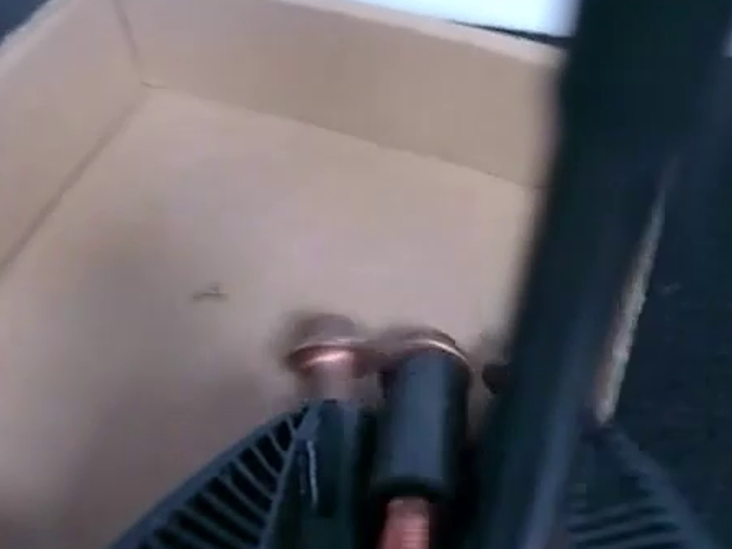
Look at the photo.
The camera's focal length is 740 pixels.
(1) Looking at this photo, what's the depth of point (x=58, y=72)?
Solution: approximately 7.9 in
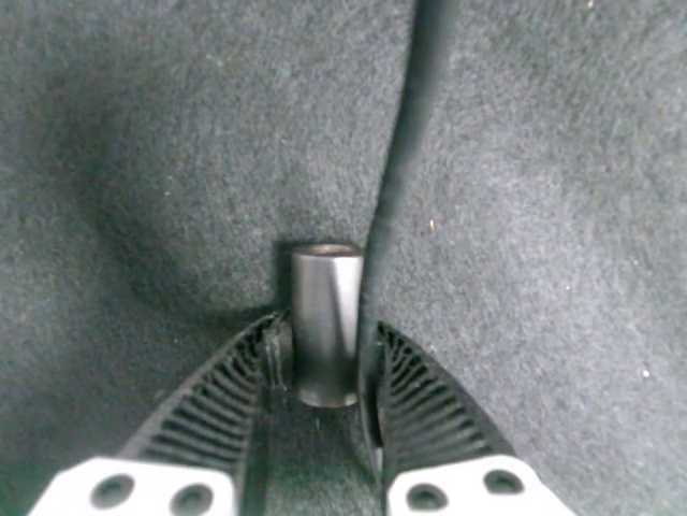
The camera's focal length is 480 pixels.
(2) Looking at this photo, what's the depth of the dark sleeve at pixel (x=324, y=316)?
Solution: approximately 4.6 in
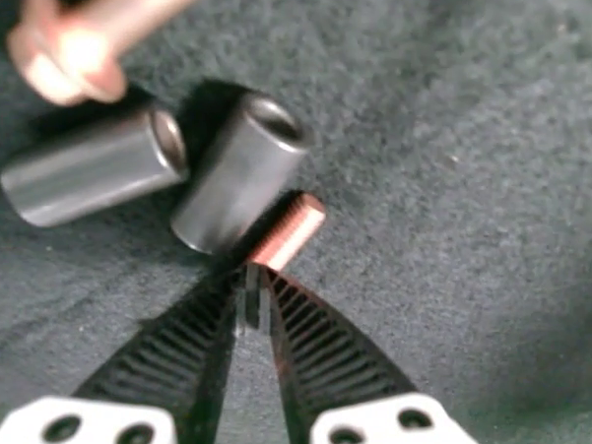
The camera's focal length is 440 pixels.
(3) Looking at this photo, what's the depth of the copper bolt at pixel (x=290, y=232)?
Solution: approximately 4.4 in
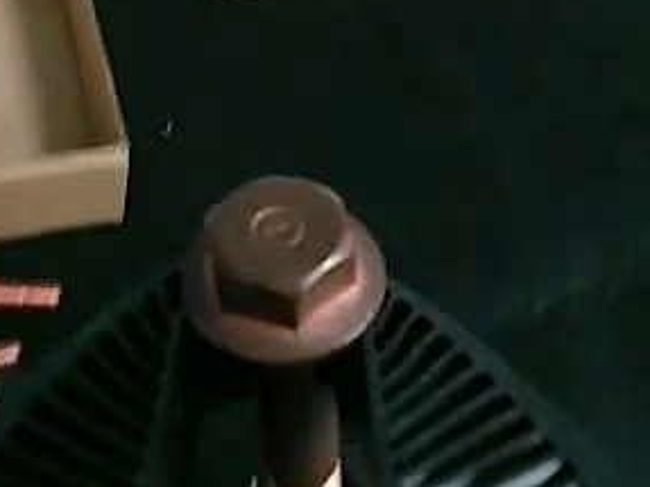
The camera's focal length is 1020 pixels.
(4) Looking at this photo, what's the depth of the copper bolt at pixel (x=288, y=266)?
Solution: approximately 4.3 in
